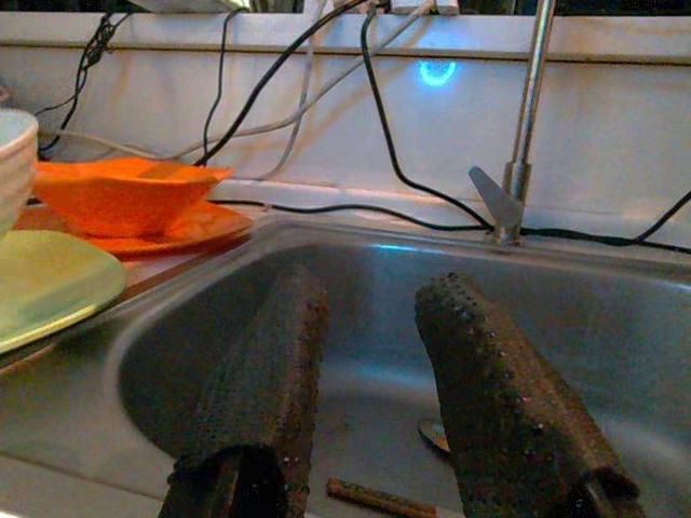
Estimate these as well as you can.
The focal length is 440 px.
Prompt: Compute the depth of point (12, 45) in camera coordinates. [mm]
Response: 636 mm.

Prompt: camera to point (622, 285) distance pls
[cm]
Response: 41.5 cm.

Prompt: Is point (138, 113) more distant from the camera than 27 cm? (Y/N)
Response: Y.

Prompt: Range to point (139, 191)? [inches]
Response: 14.0 in.

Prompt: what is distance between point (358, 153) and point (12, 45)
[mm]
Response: 546 mm.

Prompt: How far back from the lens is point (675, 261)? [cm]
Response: 45.4 cm.

